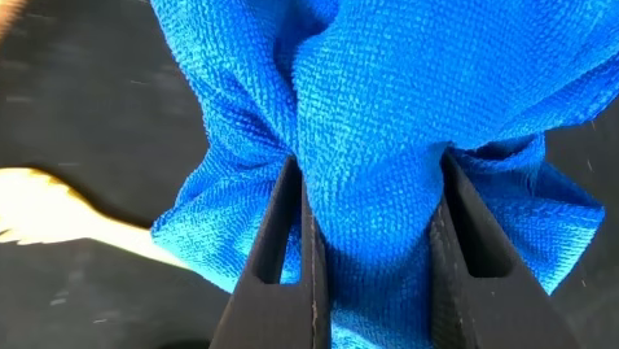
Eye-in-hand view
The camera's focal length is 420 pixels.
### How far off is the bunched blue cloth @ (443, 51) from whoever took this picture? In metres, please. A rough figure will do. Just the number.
0.07

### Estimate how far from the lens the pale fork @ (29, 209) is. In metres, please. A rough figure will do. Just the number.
0.23

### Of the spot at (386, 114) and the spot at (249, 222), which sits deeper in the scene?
spot at (249, 222)

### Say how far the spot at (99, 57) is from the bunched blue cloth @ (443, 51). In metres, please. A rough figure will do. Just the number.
0.19

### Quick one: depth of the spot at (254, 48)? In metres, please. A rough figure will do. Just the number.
0.08

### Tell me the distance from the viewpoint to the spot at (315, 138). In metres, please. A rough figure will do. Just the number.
0.08

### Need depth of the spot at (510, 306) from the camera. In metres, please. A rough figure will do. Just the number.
0.07

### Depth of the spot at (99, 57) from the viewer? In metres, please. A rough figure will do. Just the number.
0.21

